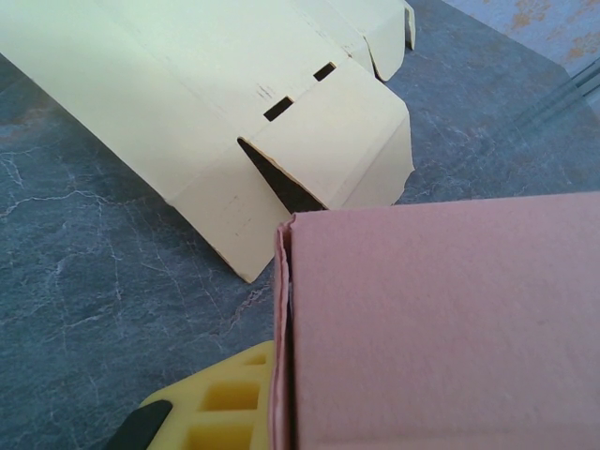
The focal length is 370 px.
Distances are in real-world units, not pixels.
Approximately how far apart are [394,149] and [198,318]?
5.13 inches

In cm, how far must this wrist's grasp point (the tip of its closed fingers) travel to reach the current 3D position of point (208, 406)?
3.4

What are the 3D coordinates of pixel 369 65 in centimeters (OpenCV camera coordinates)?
(4.7, -10.2, 23.4)

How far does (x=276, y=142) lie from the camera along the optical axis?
0.150 meters

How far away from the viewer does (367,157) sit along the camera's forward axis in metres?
0.172

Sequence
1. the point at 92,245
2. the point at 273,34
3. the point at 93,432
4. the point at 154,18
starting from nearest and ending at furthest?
the point at 93,432, the point at 92,245, the point at 154,18, the point at 273,34

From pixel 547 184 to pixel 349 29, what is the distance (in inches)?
9.45

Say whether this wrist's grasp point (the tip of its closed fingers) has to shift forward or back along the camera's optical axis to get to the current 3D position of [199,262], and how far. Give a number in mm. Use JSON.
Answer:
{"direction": "forward", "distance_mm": 48}

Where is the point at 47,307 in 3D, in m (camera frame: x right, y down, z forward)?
(-0.076, 0.025, 0.112)

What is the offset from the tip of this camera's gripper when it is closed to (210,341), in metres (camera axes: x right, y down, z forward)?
(-0.031, 0.006, 0.037)

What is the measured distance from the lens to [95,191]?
5.31 inches

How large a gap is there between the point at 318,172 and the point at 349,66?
0.083 m

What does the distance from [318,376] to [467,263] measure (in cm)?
2.8

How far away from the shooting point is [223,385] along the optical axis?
2.77 inches

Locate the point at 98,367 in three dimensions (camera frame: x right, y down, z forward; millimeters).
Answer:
(-60, 43, 111)

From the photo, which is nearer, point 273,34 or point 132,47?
point 132,47

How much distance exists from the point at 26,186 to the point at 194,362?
0.083 m

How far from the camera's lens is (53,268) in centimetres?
11.7

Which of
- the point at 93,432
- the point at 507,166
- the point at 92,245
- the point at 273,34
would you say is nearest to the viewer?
the point at 93,432

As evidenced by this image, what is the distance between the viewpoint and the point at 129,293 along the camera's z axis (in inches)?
4.91

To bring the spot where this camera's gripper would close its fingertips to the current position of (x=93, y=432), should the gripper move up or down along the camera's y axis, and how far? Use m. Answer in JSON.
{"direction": "down", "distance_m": 0.024}

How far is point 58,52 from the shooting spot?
12.8 cm

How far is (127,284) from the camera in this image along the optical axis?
0.126 metres

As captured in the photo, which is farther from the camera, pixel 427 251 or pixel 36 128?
pixel 36 128

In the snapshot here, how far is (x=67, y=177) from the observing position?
0.132 metres

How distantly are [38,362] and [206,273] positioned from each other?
5.8 centimetres

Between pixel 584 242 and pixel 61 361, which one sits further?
pixel 61 361
